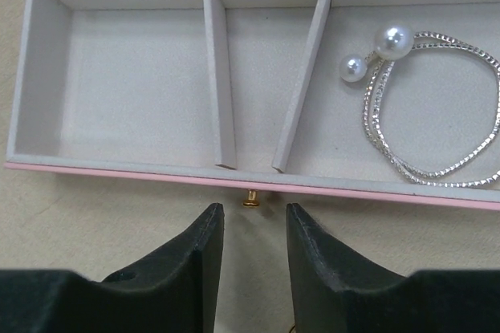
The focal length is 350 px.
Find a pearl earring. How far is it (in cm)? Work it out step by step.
Position in the image: (396, 37)
Endpoints: (383, 154), (489, 55)
Apparent span = √((489 - 383)² + (154 - 55)²) = 145 px
Real span ≈ 5.7 cm
Distance = focal length · real span / apparent span = 350 · 5.7 / 145 = 13.8 cm
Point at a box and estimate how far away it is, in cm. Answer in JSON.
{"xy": [181, 88], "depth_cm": 16.9}
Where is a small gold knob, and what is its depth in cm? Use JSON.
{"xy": [250, 203], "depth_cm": 14.3}
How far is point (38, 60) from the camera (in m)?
0.161
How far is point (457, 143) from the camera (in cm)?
14.1
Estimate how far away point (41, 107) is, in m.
0.165
